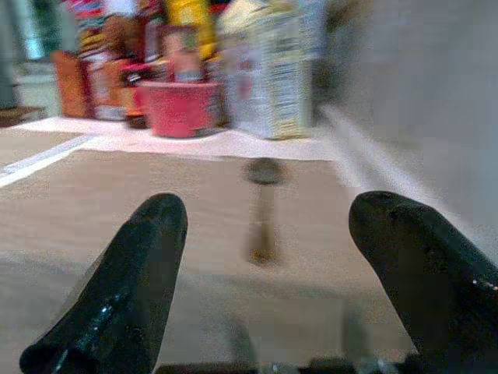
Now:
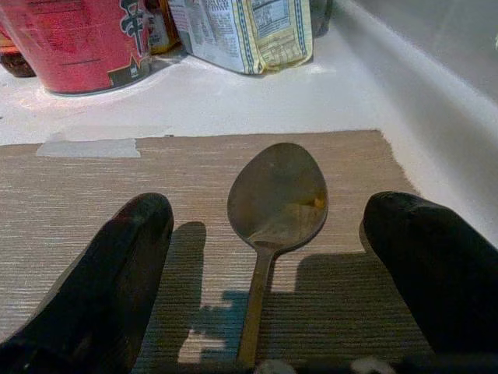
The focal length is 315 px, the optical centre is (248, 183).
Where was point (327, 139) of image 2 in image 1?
[307, 162]
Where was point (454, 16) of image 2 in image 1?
[363, 114]
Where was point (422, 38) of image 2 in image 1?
[355, 124]
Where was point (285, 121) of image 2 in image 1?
[288, 156]
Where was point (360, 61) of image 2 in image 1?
[333, 139]
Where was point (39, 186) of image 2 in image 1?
[170, 165]
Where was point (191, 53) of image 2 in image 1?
[235, 128]
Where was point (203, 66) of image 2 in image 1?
[242, 134]
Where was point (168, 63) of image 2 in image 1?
[221, 131]
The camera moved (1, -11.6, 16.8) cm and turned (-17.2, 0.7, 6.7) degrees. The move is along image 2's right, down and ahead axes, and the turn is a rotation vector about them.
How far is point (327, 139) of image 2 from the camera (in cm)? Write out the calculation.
Same point in image 1: (307, 162)
Lens distortion: small
Corrected for the turn = (307, 162) rotated by (17.2, -0.7, -6.7) degrees = (298, 55)
Shift in y = 55 - 139 = -84 px
Pixels from centre = 55 - 183 = -128 px
Depth = (focal length · move down - pixels from centre · move ahead) / shift = (315 · (-11.6) - (-128) · 16.8) / (-84) = (-3654 - (-2150.4)) / (-84) = -1503.6 / (-84) = 17.9 cm
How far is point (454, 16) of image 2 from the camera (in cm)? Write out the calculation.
Same point in image 1: (363, 114)
Lens distortion: small
Corrected for the turn = (363, 114) rotated by (17.2, -0.7, -6.7) degrees = (357, -10)
Shift in x = 357 - 454 = -97 px
Pixels from centre = 357 - 248 = 109 px
Depth = (focal length · move right - pixels from centre · move ahead) / shift = (315 · 1 - 109 · 16.8) / (-97) = (315 - 1831.2) / (-97) = -1516.2 / (-97) = 15.6 cm
